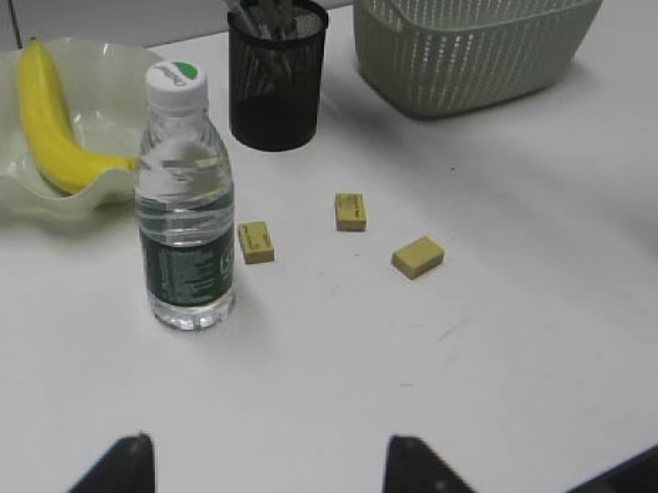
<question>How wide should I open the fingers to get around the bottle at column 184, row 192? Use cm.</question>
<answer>5.3 cm</answer>
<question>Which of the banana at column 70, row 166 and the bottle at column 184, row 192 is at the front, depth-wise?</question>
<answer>the bottle</answer>
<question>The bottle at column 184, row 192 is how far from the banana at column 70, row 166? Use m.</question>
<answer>0.186 m</answer>
